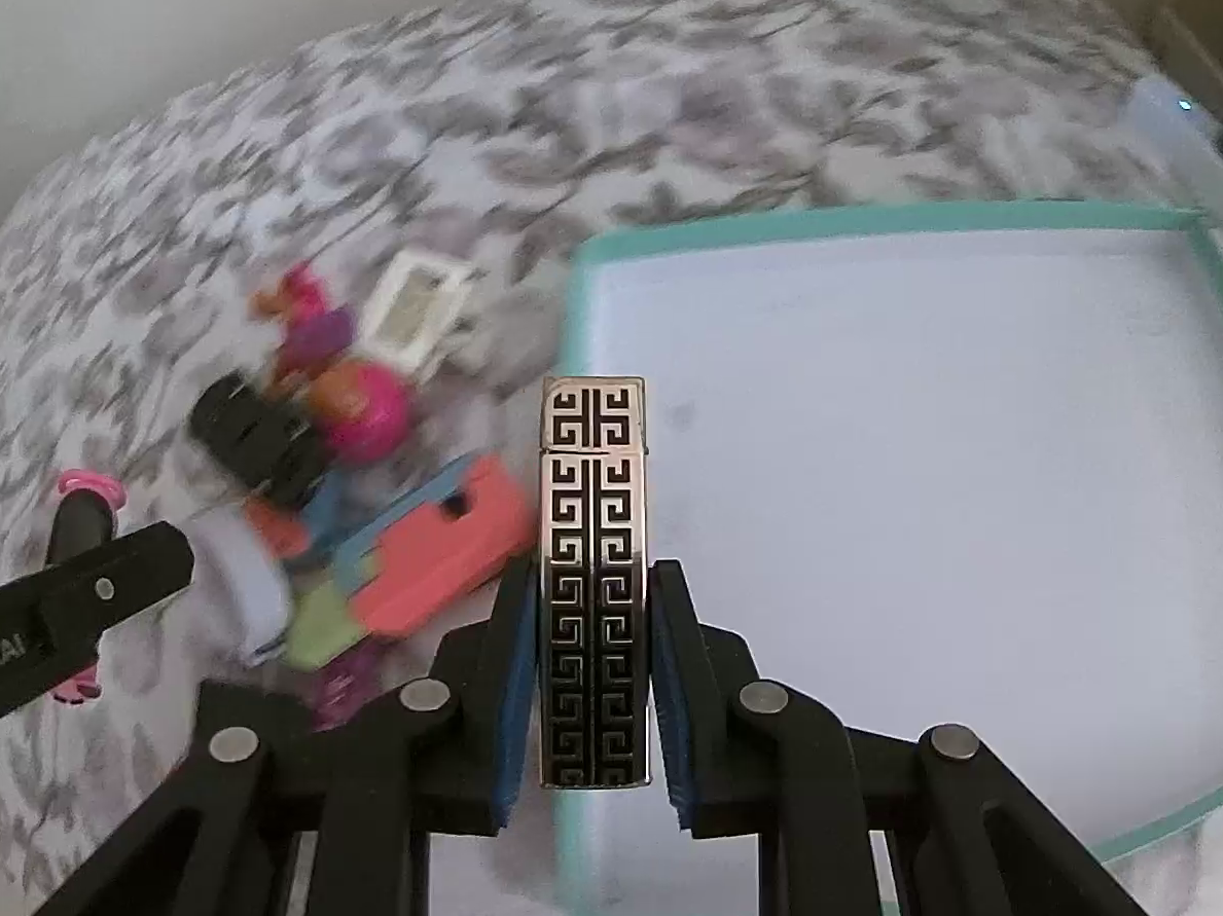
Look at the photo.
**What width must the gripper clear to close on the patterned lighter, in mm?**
19 millimeters.

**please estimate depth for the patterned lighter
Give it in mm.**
115 millimeters.

